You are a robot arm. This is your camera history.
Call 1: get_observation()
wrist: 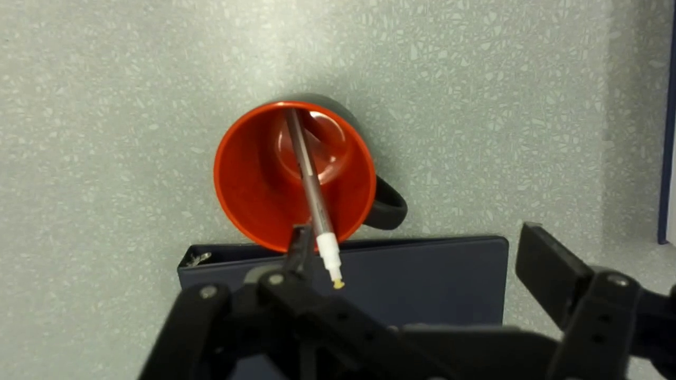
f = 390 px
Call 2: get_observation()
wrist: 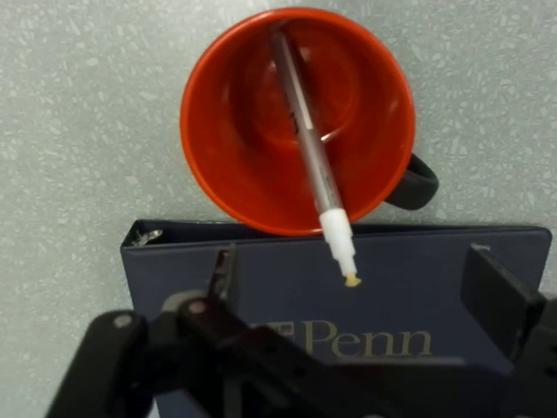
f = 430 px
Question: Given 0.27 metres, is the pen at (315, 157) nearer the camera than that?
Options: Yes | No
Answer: Yes

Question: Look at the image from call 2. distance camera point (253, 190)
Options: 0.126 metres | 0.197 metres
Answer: 0.197 metres

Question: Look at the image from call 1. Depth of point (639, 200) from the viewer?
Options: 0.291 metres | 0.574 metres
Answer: 0.291 metres

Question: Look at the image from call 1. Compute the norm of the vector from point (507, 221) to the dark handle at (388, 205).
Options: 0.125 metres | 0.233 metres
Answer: 0.125 metres

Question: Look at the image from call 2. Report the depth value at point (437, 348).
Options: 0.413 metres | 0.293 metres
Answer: 0.293 metres

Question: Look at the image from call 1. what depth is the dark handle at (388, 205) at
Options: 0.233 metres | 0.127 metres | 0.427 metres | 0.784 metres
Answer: 0.233 metres

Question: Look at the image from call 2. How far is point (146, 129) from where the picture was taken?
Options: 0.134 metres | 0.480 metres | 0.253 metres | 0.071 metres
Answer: 0.253 metres

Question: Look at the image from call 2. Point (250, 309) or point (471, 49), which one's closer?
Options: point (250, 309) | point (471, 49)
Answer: point (471, 49)

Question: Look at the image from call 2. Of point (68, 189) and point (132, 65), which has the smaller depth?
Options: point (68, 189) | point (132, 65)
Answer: point (132, 65)

